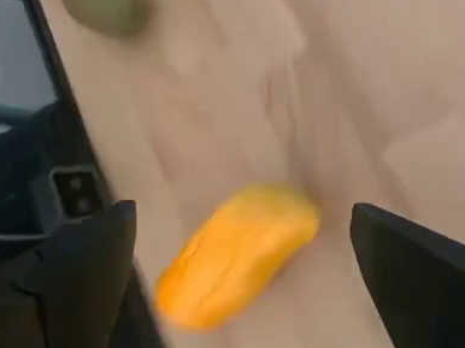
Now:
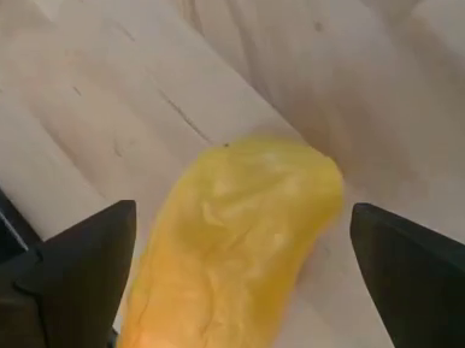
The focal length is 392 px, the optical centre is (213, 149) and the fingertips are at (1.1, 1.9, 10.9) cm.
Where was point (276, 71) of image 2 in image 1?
[304, 156]
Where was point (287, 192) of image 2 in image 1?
[291, 216]
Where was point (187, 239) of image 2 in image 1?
[231, 223]
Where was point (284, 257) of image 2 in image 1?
[279, 248]
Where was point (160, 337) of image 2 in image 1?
[198, 269]
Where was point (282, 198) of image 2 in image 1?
[287, 218]
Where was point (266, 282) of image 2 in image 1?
[266, 258]
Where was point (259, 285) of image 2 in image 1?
[261, 259]
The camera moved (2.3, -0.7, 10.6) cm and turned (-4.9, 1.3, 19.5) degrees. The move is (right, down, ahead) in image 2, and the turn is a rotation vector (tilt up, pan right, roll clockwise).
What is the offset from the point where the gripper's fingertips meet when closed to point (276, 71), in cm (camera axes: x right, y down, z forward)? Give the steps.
Match in image 1: (304, 156)
Lens distortion: small
Corrected for the turn = (304, 156) rotated by (4.9, -1.3, -19.5) degrees = (287, 94)
Shift in y = 94 − 71 = 23 px
Pixels from centre = 94 − 149 = -55 px
Depth = (focal length × move down − pixels from centre × move ahead) ÷ shift = (392 × (-0.7) − (-55) × 10.6) ÷ 23 = (-274.4 − (-583)) ÷ 23 = 308.6 ÷ 23 = 13.4 cm
Right of the camera = (x − centre x) × depth ÷ focal length = (276 − 213) × 13.4 ÷ 392 = 2.2 cm
Down from the camera = (y − centre y) × depth ÷ focal length = (71 − 149) × 13.4 ÷ 392 = -2.7 cm
Offset = (right, down, depth) − fingertips = (2.2, -2.7, 13.4) − (1.1, 1.9, 10.9) = (1.1, -4.6, 2.5) cm
Is that point where the fingertips would close? no
